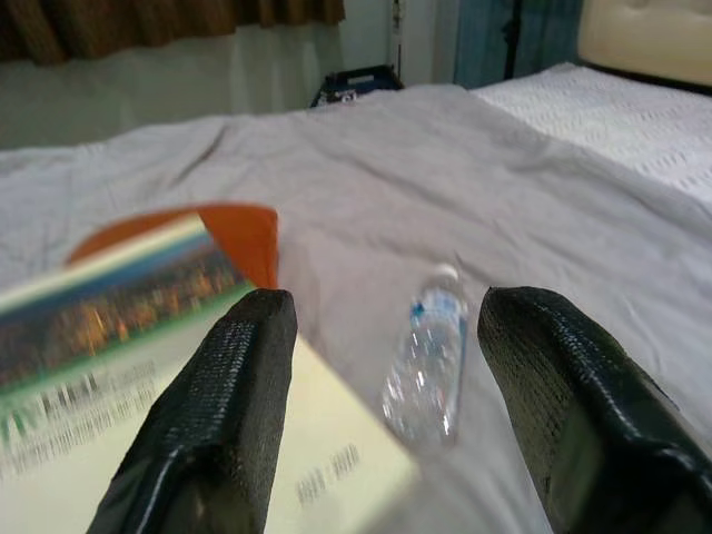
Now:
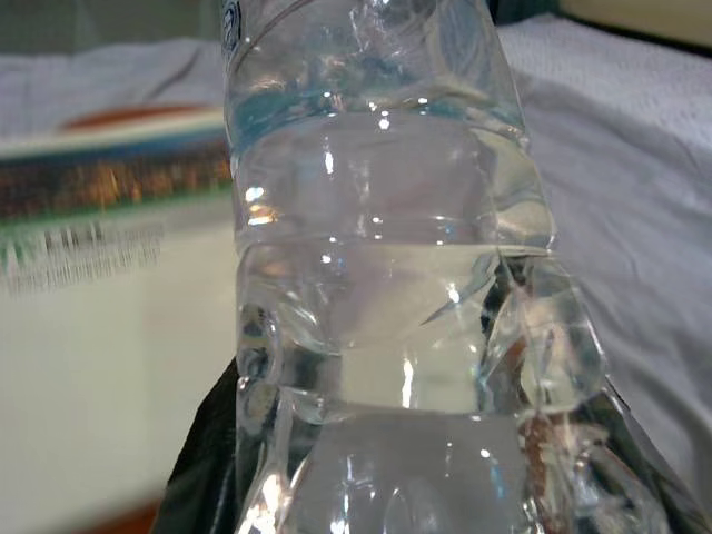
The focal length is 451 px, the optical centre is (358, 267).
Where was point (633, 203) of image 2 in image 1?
[658, 283]
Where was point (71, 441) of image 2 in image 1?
out of view
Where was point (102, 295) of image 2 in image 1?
[97, 458]
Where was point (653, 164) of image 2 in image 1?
[679, 235]
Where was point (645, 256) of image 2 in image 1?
[672, 350]
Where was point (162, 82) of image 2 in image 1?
[189, 165]
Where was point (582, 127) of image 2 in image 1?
[602, 194]
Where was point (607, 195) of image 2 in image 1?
[630, 274]
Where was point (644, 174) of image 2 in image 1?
[670, 247]
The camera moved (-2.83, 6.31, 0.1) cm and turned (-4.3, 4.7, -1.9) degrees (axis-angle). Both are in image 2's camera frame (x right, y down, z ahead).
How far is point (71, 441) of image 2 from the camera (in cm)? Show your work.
Same point in image 1: out of view, so can't triangulate
Estimated depth ≈ 16.7 cm
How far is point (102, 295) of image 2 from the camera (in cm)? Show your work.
Same point in image 1: (97, 458)
Lens distortion: small
Corrected for the turn = (97, 458) rotated by (4.3, -4.7, 1.9) degrees = (48, 419)
Shift in y = 419 - 295 = 124 px
Pixels from centre = 419 - 267 = 152 px
Depth = (focal length × move down - pixels from centre × move ahead) / shift = (451 × 6.31 - 152 × 0.1) / 124 = (2845.81 - 15.2) / 124 = 2830.61 / 124 = 22.8 cm
